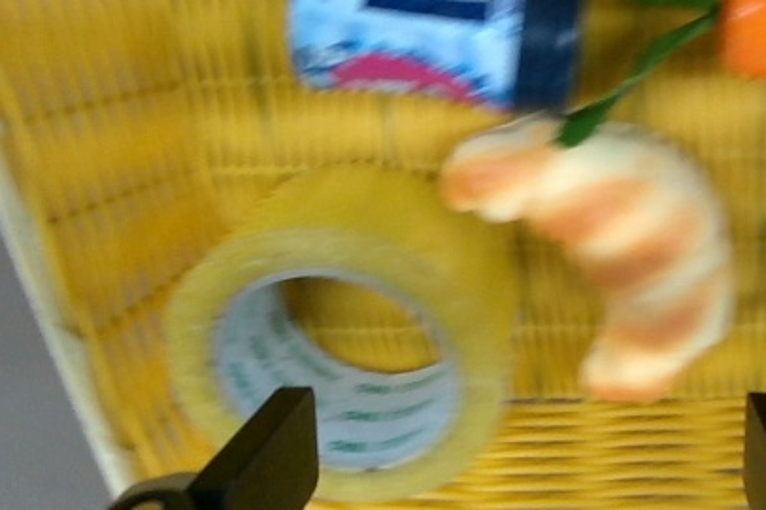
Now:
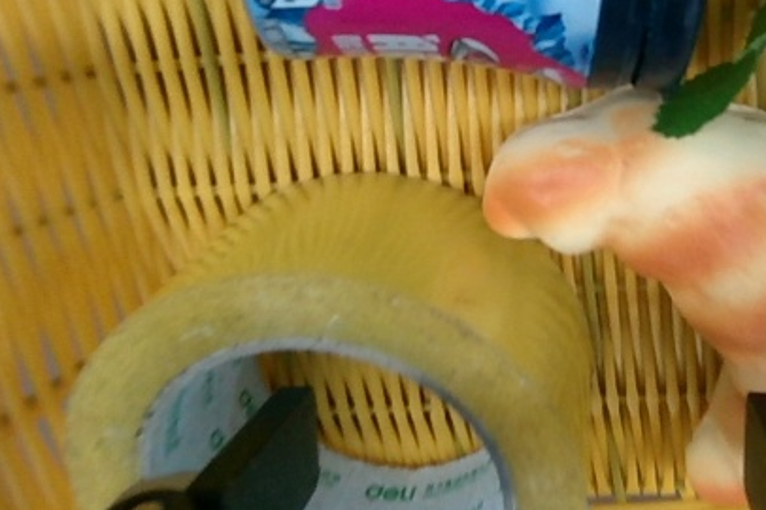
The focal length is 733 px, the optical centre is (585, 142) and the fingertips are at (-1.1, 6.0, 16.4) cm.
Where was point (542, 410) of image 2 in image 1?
[474, 322]
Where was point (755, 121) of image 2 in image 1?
[622, 139]
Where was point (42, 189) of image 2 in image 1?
[140, 166]
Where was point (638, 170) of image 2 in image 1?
[542, 169]
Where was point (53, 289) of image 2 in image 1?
[148, 234]
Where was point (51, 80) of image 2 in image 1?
[148, 92]
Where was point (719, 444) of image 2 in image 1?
[602, 359]
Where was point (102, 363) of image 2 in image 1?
[190, 282]
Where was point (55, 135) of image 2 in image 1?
[148, 129]
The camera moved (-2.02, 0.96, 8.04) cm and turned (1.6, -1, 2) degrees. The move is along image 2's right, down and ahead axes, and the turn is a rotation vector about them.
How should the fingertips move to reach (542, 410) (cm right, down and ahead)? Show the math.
Match in image 1: (474, 322)
Lens distortion: small
Without the rotation = (474, 322) rotated by (-1.6, 1, -2) degrees = (493, 347)
Disparity in y = 347 - 410 = -63 px
Pixels from centre = 347 - 142 = 205 px
Depth = (focal length * move down - pixels from centre * move ahead) / disparity = (733 * 0.96 - 205 * 8.04) / (-63) = (703.68 - 1648.2) / (-63) = -944.52 / (-63) = 15.0 cm
Right of the camera = (x - centre x) * depth / focal length = (542 - 585) * 15.0 / 733 = -0.9 cm
Down from the camera = (y - centre y) * depth / focal length = (410 - 142) * 15.0 / 733 = 5.5 cm
Offset = (right, down, depth) - fingertips = (-0.9, 5.5, 15.0) - (-1.1, 6.0, 16.4) = (0.2, -0.5, -1.4) cm
If I closed now, would that point be between the fingertips? yes
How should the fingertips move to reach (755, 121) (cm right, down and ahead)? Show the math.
Match in image 1: (622, 139)
Lens distortion: small
Without the rotation = (622, 139) rotated by (-1.6, 1, -2) degrees = (635, 158)
Disparity in x = 635 - 755 = -120 px
Pixels from centre = 635 - 585 = 50 px
Depth = (focal length * move right - pixels from centre * move ahead) / disparity = (733 * (-2.02) - 50 * 8.04) / (-120) = (-1480.66 - 402) / (-120) = -1882.66 / (-120) = 15.7 cm
Right of the camera = (x - centre x) * depth / focal length = (755 - 585) * 15.7 / 733 = 3.6 cm
Down from the camera = (y - centre y) * depth / focal length = (121 - 142) * 15.7 / 733 = -0.4 cm
Offset = (right, down, depth) - fingertips = (3.6, -0.4, 15.7) - (-1.1, 6.0, 16.4) = (4.7, -6.4, -0.7) cm
If I closed now, would that point be between the fingertips? no
